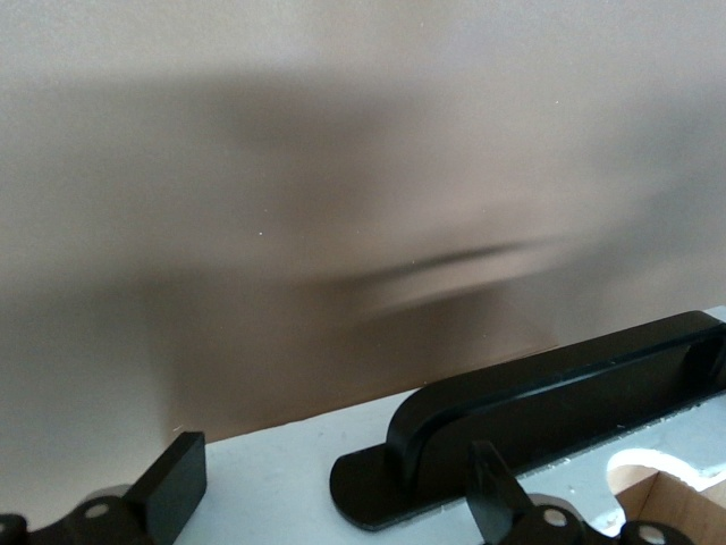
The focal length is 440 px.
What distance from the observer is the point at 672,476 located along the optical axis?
17.9cm

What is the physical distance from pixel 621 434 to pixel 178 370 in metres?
0.24

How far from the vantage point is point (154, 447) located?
11.35 inches

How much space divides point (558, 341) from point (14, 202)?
41.5 centimetres

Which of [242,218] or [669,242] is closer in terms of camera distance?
[242,218]

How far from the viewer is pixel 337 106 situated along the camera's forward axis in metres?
0.23

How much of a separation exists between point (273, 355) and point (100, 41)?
0.633ft

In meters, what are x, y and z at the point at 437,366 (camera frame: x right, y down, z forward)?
(0.058, 0.073, 0.362)

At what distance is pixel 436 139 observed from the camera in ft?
0.86

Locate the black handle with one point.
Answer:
(545, 392)

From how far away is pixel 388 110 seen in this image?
243 millimetres

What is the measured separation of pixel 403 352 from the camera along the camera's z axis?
33.8cm

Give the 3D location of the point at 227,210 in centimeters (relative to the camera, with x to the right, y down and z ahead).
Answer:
(-7.4, -3.5, 23.3)

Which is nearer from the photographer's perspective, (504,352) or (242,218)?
(242,218)

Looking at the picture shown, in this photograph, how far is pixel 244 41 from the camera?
200 millimetres

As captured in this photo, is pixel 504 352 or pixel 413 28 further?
pixel 504 352

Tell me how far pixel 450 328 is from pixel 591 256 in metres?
0.14

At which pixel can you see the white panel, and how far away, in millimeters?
(272, 483), 152 millimeters

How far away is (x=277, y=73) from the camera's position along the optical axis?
8.32 inches
